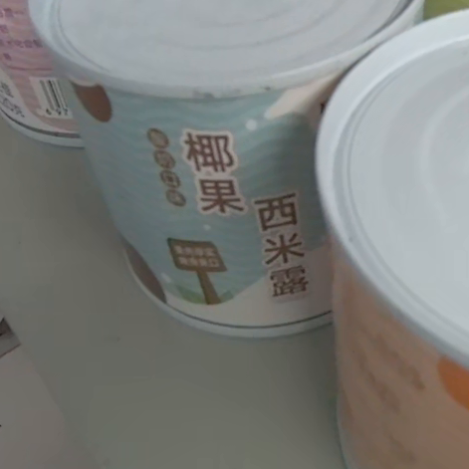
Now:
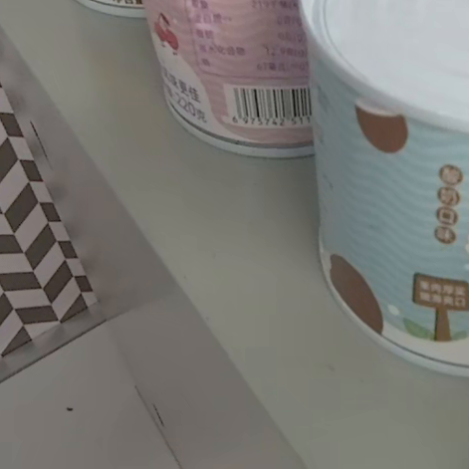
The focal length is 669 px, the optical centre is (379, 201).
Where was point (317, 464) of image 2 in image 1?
[86, 426]
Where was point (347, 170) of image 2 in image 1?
[84, 143]
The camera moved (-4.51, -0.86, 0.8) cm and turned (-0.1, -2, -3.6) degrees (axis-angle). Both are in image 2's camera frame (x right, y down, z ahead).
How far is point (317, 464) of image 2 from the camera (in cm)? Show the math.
Match in image 1: (86, 426)
Lens distortion: small, but non-square pixels can throw off triangulation
Depth ~ 12.8 cm
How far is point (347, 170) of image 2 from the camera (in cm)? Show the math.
Match in image 1: (84, 143)
Lens distortion: small
Without the rotation = (84, 143) rotated by (0.1, 2, 3.6) degrees = (116, 125)
Parallax in x = 116 - 347 = -231 px
Pixels from centre = 116 - 379 = -263 px
Depth = (focal length * move right - pixels from centre * move ahead) / parallax = (669 * (-4.51) - (-263) * 0.8) / (-231) = (-3017.19 - (-210.4)) / (-231) = -2806.79 / (-231) = 12.2 cm
